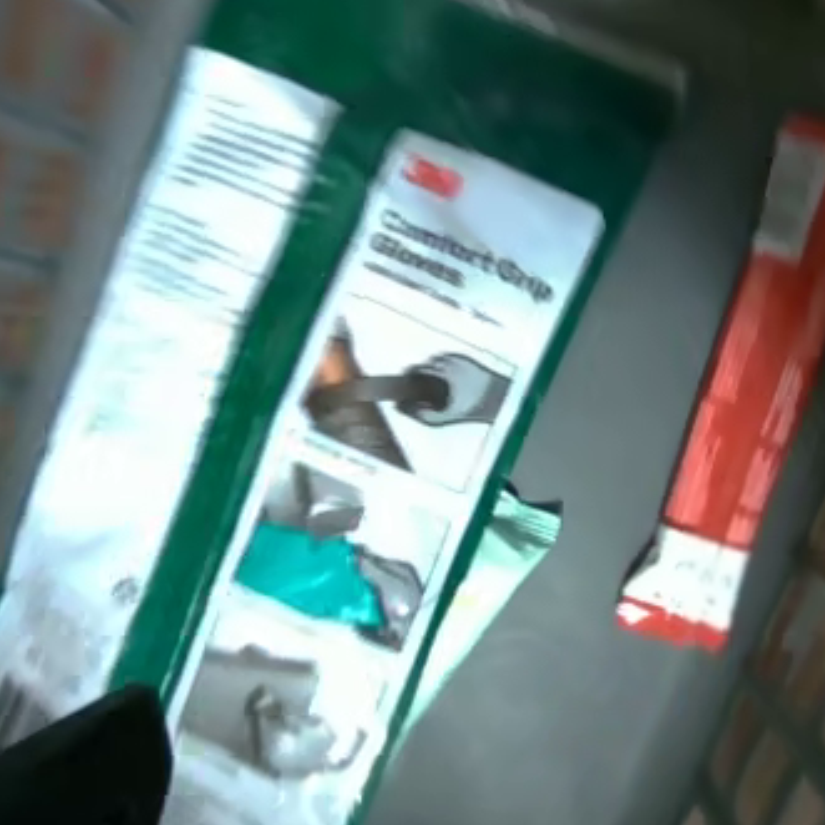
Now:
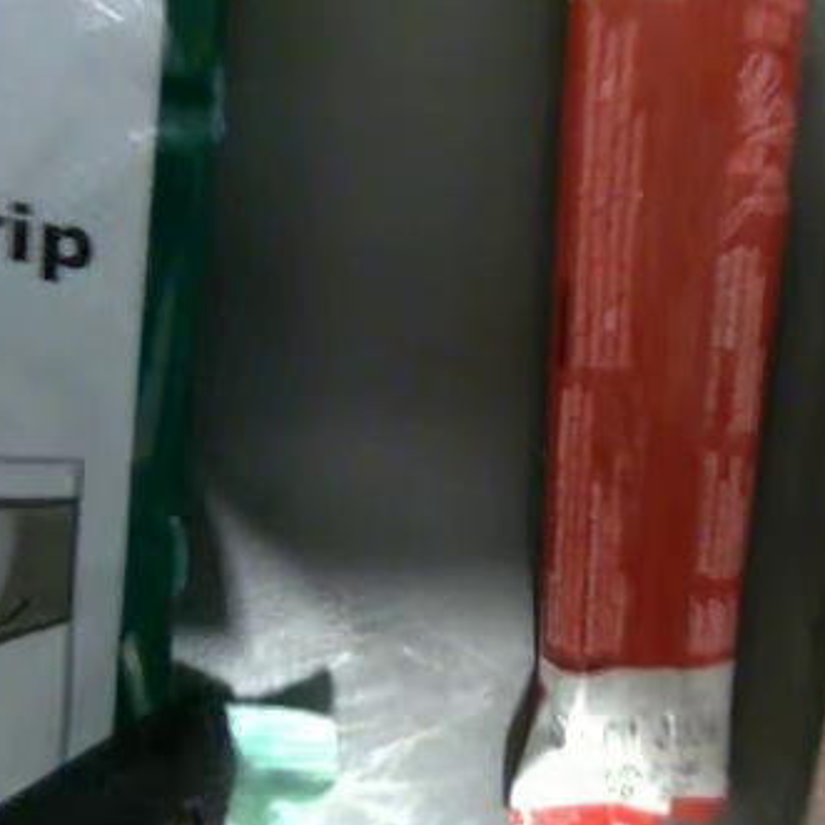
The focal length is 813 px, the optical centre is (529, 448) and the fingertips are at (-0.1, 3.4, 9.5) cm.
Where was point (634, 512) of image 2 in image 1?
[719, 462]
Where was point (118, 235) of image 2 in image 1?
[560, 292]
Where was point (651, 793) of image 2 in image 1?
[690, 609]
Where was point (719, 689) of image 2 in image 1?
[737, 563]
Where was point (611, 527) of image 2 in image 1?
[708, 465]
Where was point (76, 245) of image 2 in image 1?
[546, 291]
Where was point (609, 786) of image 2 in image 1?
[672, 596]
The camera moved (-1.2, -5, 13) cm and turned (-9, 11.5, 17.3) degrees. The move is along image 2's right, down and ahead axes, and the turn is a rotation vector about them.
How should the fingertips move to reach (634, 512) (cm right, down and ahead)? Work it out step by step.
Same point in image 1: (719, 462)
Lens distortion: small
Without the rotation = (719, 462) rotated by (9, -11.5, -17.3) degrees = (533, 304)
Shift in y = 304 - 512 = -208 px
Pixels from centre = 304 - 448 = -144 px
Depth = (focal length * move down - pixels from centre * move ahead) / shift = (813 * (-5) - (-144) * 13) / (-208) = (-4065 - (-1872)) / (-208) = -2193 / (-208) = 10.5 cm
Right of the camera = (x - centre x) * depth / focal length = (634 - 529) * 10.5 / 813 = 1.4 cm
Down from the camera = (y - centre y) * depth / focal length = (512 - 448) * 10.5 / 813 = 0.8 cm
From the fingertips = (right, down, depth) - fingertips = (1.4, 0.8, 10.5) - (-0.1, 3.4, 9.5) = (1.5, -2.6, 1.0) cm
If I closed now, would that point be between the fingertips? no
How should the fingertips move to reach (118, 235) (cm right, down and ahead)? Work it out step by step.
Same point in image 1: (560, 292)
Lens distortion: small
Without the rotation = (560, 292) rotated by (9, -11.5, -17.3) degrees = (324, 175)
Shift in x = 324 - 118 = 206 px
Pixels from centre = 324 - 529 = -205 px
Depth = (focal length * move right - pixels from centre * move ahead) / shift = (813 * (-1.2) - (-205) * 13) / 206 = (-975.6 - (-2665)) / 206 = 1689.4 / 206 = 8.2 cm
Right of the camera = (x - centre x) * depth / focal length = (118 - 529) * 8.2 / 813 = -4.1 cm
Down from the camera = (y - centre y) * depth / focal length = (235 - 448) * 8.2 / 813 = -2.1 cm
From the fingertips = (right, down, depth) - fingertips = (-4.1, -2.1, 8.2) - (-0.1, 3.4, 9.5) = (-4.0, -5.5, -1.3) cm
If I closed now, would that point be between the fingertips? no
